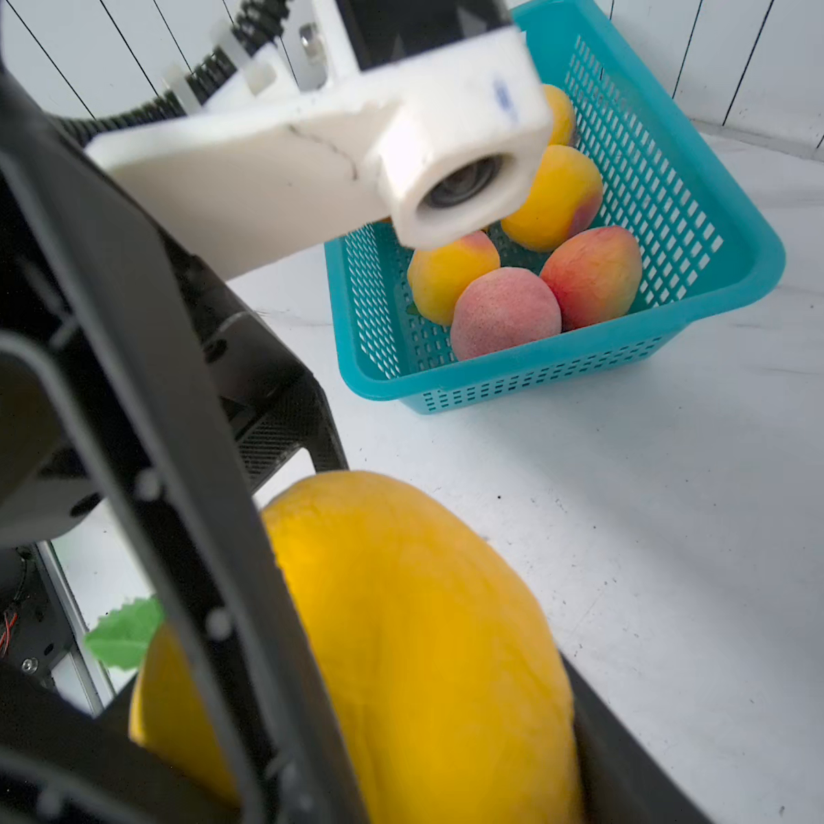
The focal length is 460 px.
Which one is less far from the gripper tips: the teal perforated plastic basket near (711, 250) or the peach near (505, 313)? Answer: peach
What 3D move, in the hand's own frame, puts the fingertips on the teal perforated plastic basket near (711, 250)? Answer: 22.8 cm right, then 4.3 cm up, then 24.4 cm forward
